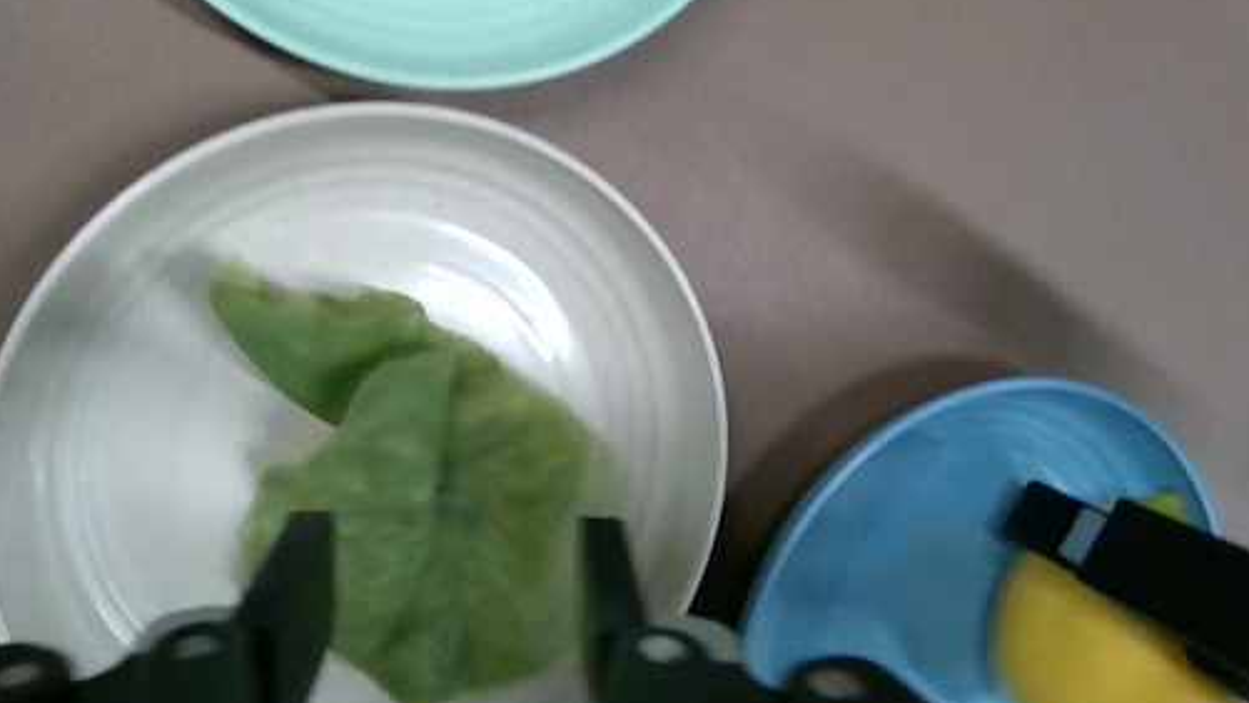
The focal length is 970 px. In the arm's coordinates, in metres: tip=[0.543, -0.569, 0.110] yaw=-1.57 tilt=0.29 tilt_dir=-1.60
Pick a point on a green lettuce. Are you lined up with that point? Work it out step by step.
Green lettuce: pixel (425, 512)
Going straight down, the gripper lands at: (374, 438)
Offset right in the picture ~ 0.013 m
Offset up in the picture ~ -0.023 m
Picture right, in the arm's axes = (cos(yaw), sin(yaw)) = (cos(-1.57), sin(-1.57)) = (0.001, -1.000)
Picture up, in the arm's axes = (-sin(yaw), cos(yaw)) = (1.000, 0.001)
Move = offset right * picture right + offset up * picture up = 0.013 * (0.001, -1.000) + (-0.023) * (1.000, 0.001) = (-0.023, -0.013) m
Goal = tip + move = (0.543, -0.569) + (-0.023, -0.013) = (0.520, -0.582) m
Length of the move = sqrt((-0.023)**2 + (-0.013)**2) = 0.026 m
Lined up (within 0.02 m)? 0.026 >= 0.02, so no
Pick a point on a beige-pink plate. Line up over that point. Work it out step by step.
Beige-pink plate: pixel (108, 422)
Going straight down, the gripper lands at: (374, 438)
Offset right in the picture ~ -0.066 m
Offset up in the picture ~ 0.008 m
Picture right, in the arm's axes = (cos(yaw), sin(yaw)) = (cos(-1.57), sin(-1.57)) = (0.001, -1.000)
Picture up, in the arm's axes = (-sin(yaw), cos(yaw)) = (1.000, 0.001)
Move = offset right * picture right + offset up * picture up = -0.066 * (0.001, -1.000) + 0.008 * (1.000, 0.001) = (0.008, 0.066) m
Goal = tip + move = (0.543, -0.569) + (0.008, 0.066) = (0.551, -0.503) m
Length of the move = sqrt(0.008**2 + 0.066**2) = 0.066 m
Lined up before moving (within 0.02 m)? 0.066 >= 0.02, so no
